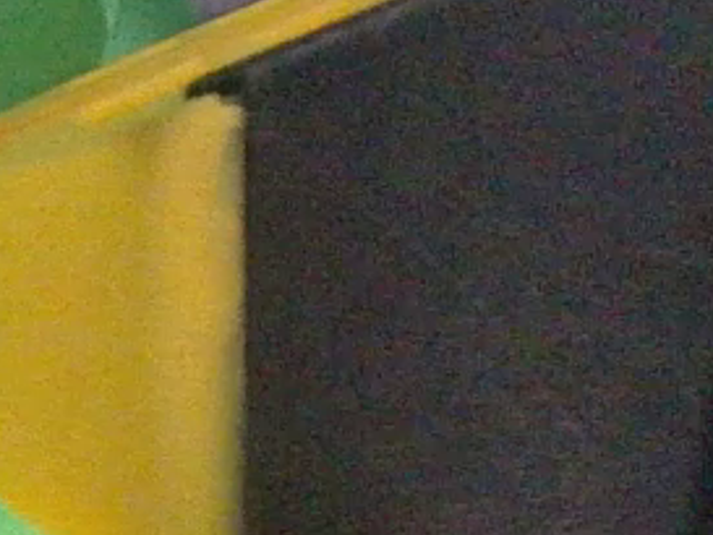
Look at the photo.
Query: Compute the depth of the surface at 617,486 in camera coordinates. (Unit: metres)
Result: From the viewpoint of this photo, the surface at 617,486 is 0.066 metres away.
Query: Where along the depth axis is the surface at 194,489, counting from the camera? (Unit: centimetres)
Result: The surface at 194,489 sits 6.1 centimetres from the camera.
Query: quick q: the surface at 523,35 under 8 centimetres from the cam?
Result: yes
